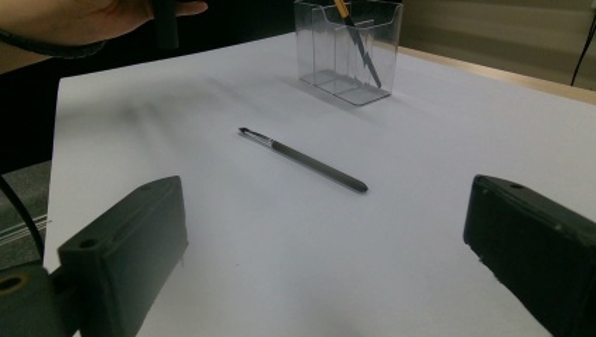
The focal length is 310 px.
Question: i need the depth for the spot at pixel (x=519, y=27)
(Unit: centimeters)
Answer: around 115.9 cm

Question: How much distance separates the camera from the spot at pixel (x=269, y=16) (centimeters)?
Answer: around 100.3 cm

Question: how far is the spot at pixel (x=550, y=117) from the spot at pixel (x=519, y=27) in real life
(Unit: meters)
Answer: around 1.149 m

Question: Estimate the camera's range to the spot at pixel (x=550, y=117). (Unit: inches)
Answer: around 12.0 in

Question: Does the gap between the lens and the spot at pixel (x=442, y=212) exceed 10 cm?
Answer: yes

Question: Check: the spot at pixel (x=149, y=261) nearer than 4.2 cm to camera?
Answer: no

